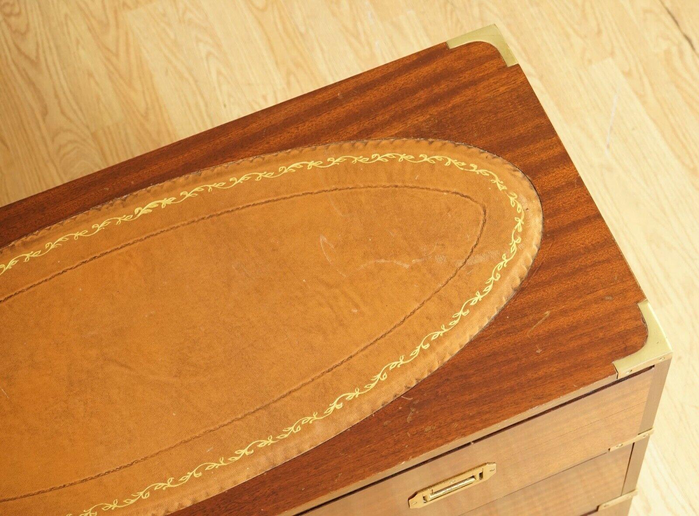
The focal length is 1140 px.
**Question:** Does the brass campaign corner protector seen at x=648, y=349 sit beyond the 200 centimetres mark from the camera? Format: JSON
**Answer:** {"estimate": false}

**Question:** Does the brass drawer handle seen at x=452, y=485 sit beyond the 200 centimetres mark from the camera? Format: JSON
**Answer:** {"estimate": false}

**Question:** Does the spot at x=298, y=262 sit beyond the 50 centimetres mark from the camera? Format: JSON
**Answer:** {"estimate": true}

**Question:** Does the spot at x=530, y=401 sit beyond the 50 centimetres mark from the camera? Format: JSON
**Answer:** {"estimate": true}

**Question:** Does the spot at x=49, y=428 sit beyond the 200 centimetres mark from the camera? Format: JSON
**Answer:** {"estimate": false}

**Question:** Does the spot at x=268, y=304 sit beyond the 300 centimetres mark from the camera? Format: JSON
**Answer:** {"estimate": false}

